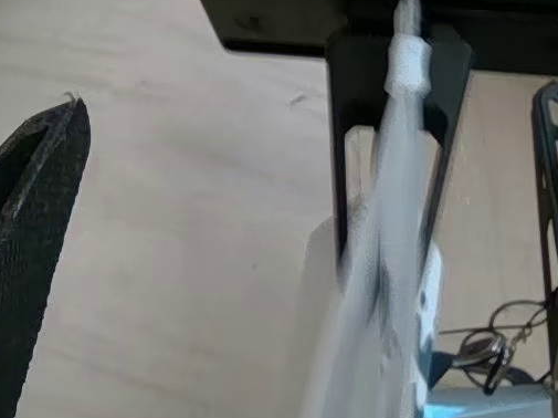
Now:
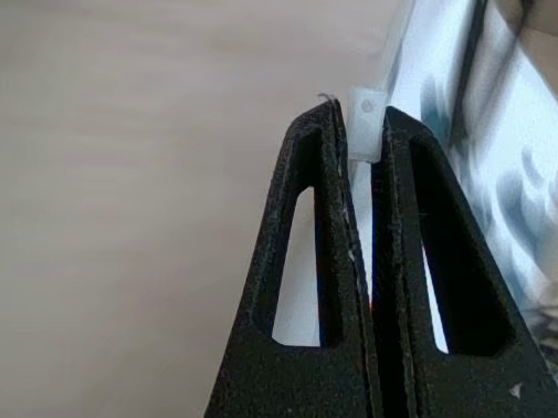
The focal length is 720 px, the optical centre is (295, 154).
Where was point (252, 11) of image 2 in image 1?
[169, 63]
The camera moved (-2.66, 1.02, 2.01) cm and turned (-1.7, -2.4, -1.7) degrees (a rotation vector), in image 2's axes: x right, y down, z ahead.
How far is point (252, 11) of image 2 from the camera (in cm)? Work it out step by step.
Same point in image 1: (169, 63)
Lens distortion: small
With the camera's turn undone = (169, 63) rotated by (1.7, 2.4, 1.7) degrees = (202, 39)
Parallax in x = 202 - 252 = -50 px
Pixels from centre = 202 - 295 = -93 px
Depth = (focal length × move right - pixels from centre × move ahead) / parallax = (720 × (-2.66) - (-93) × 2.01) / (-50) = (-1915.2 - (-186.93)) / (-50) = -1728.27 / (-50) = 34.6 cm
